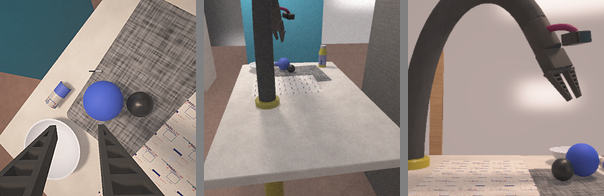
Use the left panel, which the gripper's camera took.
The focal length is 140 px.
what's the in-plane offset to the bowl from the tool tip's line
No need to be exact. Reply in plain English.
=> To face the bowl head-on, the hand should translate 4 centimeters to the left and 14 centimeters down.
Which way should I jog the tool to line it up with the battery, left or right? Reply in plain English.
=> To reach the battery, the hand has to go left.
Must the end effector translate rightward to align with the bolt? Reply YES or NO.
=> YES
In the direction the fingers point, how far is the bolt ahead of the jaws? No need to be exact. Reply in plain English.
=> Looking down the gripper's axis, the fingertips are behind the bolt by 17 centimeters.
right of the claw: the sheet of paper? Reply YES or NO.
=> YES
Along the line the hand is pointing, how far ahead of the fingertips does the bowl lie? No need to be exact. Reply in plain English.
=> In the pointing direction, the distance still to close between the jaws and the bowl is 12 centimeters.
